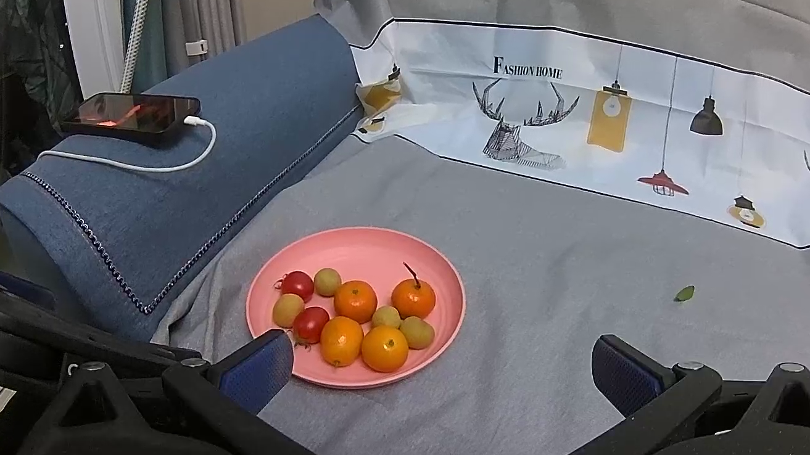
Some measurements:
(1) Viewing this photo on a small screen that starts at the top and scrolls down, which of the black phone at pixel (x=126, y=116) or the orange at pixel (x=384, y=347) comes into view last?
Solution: the orange
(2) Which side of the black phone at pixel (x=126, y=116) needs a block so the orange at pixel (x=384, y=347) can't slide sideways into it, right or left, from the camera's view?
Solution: right
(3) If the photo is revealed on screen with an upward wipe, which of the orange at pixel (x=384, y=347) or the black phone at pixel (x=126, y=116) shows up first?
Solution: the orange
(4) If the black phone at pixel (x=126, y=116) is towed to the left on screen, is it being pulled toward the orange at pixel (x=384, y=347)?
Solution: no
